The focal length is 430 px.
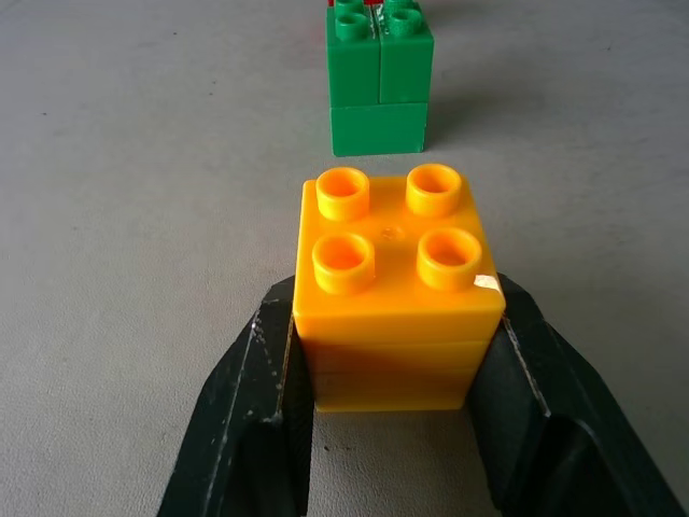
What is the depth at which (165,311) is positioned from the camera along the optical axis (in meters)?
0.11

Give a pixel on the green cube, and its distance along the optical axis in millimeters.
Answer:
[374,78], 128 millimeters

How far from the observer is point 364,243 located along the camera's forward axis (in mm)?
70

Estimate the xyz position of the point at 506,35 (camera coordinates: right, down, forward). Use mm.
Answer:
(79, -110, 205)

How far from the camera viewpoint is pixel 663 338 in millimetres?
94

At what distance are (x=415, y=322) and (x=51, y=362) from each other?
3.53 inches

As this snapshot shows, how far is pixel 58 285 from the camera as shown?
11.6cm

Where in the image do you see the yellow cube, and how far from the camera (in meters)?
(395, 282), 0.070 meters

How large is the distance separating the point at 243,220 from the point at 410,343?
7.5cm

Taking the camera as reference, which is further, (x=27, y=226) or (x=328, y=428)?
(x=27, y=226)

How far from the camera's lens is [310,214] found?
3.30 inches

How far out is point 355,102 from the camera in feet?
0.44

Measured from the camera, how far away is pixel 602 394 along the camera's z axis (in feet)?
0.20

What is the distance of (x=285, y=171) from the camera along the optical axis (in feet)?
0.47

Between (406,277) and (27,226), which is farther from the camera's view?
(27,226)

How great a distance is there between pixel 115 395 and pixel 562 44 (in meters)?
0.23

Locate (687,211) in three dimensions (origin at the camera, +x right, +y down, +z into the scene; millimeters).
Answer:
(100, -14, 123)

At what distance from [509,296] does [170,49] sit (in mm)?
218

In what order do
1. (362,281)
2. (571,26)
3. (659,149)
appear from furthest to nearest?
1. (571,26)
2. (659,149)
3. (362,281)
